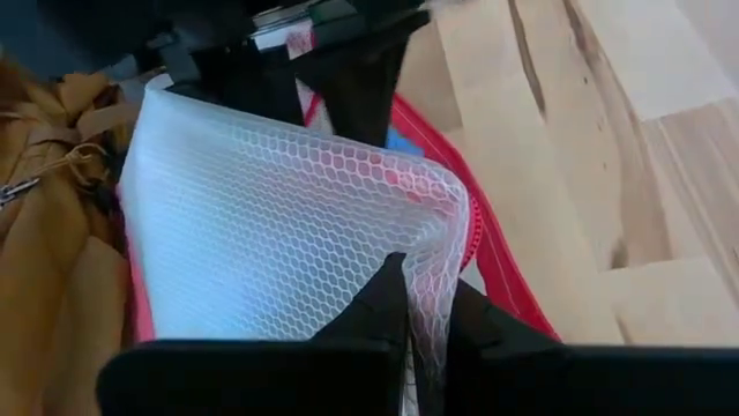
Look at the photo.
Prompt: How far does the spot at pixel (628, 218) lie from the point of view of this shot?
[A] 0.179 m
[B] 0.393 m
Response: [A]

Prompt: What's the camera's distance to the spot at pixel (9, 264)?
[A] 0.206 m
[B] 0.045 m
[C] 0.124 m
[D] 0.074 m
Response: [A]

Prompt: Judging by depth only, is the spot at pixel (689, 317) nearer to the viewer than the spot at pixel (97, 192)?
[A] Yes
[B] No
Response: [A]

